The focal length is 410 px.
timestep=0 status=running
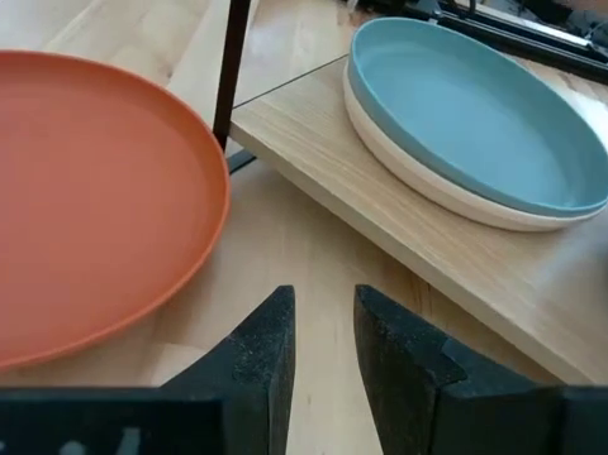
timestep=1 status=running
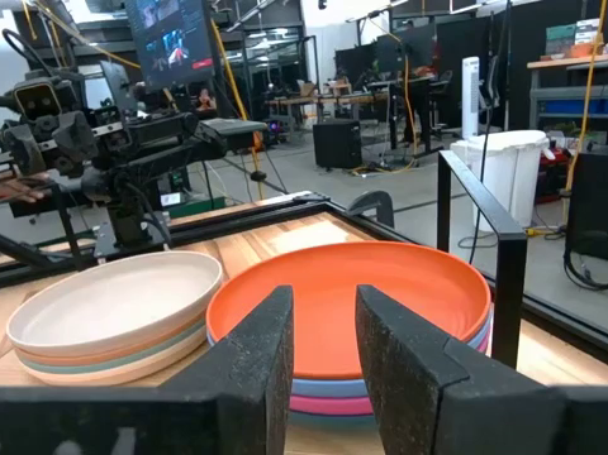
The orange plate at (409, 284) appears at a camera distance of 13.1 in.
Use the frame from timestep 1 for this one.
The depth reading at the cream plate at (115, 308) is 16.6 in.
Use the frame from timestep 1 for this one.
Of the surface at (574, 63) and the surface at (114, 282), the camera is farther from the surface at (574, 63).
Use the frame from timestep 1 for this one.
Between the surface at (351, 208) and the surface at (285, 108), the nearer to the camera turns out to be the surface at (351, 208).
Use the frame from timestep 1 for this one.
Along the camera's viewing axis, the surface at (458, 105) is 162.9 in out.
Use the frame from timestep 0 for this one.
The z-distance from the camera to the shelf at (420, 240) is 8.2 in.
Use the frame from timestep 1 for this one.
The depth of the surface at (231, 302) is 13.0 in.
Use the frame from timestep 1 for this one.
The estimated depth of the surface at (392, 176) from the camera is 147.9 in.
